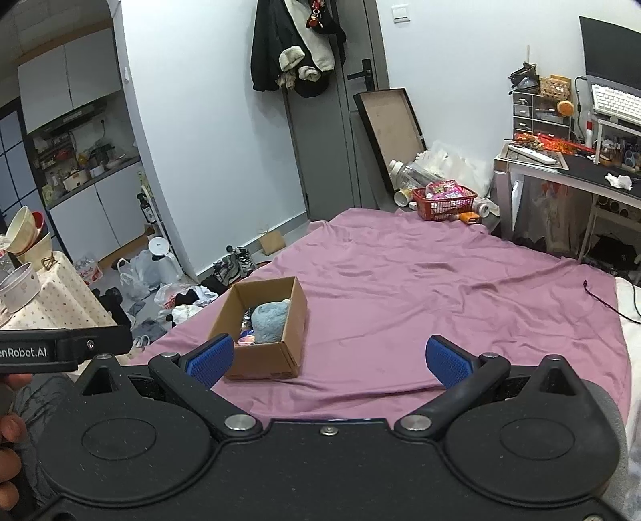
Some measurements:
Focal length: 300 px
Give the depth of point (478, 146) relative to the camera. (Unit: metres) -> about 1.101 m
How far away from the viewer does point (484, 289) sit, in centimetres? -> about 58.7 cm
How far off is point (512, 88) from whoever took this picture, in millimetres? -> about 802 mm
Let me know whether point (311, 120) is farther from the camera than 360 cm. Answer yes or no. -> no
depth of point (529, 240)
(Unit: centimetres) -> about 105.2 cm
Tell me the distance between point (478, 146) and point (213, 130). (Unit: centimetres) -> about 135.9 cm
